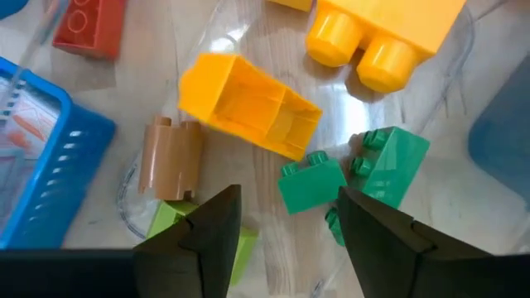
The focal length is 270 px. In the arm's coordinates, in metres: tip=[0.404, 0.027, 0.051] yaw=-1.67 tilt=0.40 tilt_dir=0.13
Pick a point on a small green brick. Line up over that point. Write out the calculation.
Small green brick: pixel (310, 185)
Going straight down, the gripper lands at: (291, 189)
Offset right in the image ≈ 0.010 m
Offset up in the image ≈ 0.003 m
Image right, in the arm's axes = (cos(yaw), sin(yaw)) = (cos(-1.67), sin(-1.67)) = (-0.099, -0.995)
Image up, in the arm's axes = (-sin(yaw), cos(yaw)) = (0.995, -0.099)
Move = offset right × image right + offset up × image up = 0.010 × (-0.099, -0.995) + 0.003 × (0.995, -0.099) = (0.002, -0.010) m
New position = tip + move = (0.404, 0.027) + (0.002, -0.010) = (0.406, 0.017) m
Distance to move = √(0.002² + (-0.010)²) = 0.010 m
Lined up already (within 0.02 m)? 0.010 < 0.02, so yes
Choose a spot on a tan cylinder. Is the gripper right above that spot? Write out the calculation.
Tan cylinder: pixel (171, 153)
Going straight down, the gripper lands at: (291, 189)
Offset right in the image ≈ -0.066 m
Offset up in the image ≈ 0.019 m
Image right, in the arm's axes = (cos(yaw), sin(yaw)) = (cos(-1.67), sin(-1.67)) = (-0.099, -0.995)
Image up, in the arm's axes = (-sin(yaw), cos(yaw)) = (0.995, -0.099)
Move = offset right × image right + offset up × image up = -0.066 × (-0.099, -0.995) + 0.019 × (0.995, -0.099) = (0.025, 0.064) m
New position = tip + move = (0.404, 0.027) + (0.025, 0.064) = (0.429, 0.091) m
Distance to move = √(0.025² + 0.064²) = 0.069 m
Lined up (within 0.02 m)? 0.069 ≥ 0.02, so no
